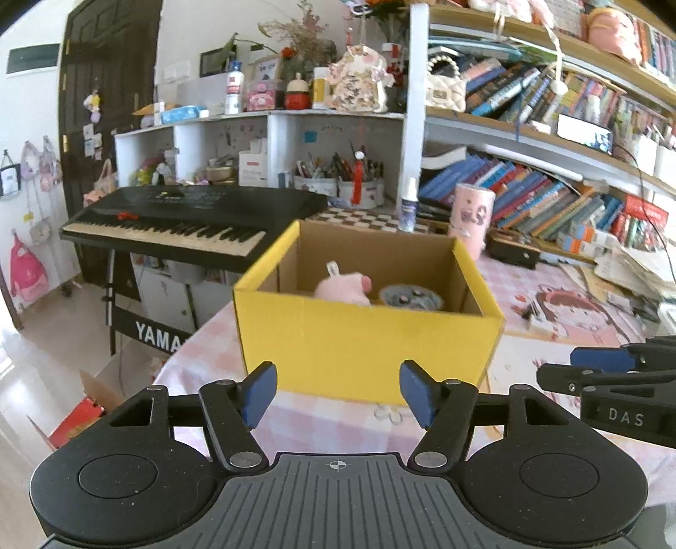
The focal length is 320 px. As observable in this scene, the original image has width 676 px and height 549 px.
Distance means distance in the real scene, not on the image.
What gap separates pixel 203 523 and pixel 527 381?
0.400 m

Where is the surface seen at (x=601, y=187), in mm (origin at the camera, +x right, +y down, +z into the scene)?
(788, -313, 668)

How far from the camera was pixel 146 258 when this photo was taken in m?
1.203

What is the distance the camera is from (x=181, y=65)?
3.268ft

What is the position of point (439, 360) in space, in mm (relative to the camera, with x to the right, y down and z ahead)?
(89, 62, 269)

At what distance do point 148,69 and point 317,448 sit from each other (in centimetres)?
170.9

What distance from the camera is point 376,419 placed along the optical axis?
0.962 ft

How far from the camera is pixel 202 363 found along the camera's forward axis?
34.3 cm

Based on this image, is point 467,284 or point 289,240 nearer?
point 467,284

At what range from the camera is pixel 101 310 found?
162.8 cm

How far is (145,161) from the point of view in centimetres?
114.0

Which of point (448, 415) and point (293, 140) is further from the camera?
point (293, 140)

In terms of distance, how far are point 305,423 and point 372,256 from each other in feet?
0.833

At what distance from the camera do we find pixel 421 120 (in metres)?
0.651

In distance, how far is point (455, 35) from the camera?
554 mm

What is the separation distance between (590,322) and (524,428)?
0.586 meters

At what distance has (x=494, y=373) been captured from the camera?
0.351 m

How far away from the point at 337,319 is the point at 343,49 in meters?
0.938

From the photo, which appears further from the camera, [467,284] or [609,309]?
[609,309]

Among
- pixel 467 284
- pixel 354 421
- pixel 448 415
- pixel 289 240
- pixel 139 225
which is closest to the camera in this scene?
pixel 448 415

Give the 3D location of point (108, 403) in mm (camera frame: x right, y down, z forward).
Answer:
(-750, 364, 773)

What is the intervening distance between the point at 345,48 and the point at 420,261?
2.605 ft

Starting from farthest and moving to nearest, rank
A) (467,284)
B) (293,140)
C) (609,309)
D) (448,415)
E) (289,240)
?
(293,140) → (609,309) → (289,240) → (467,284) → (448,415)
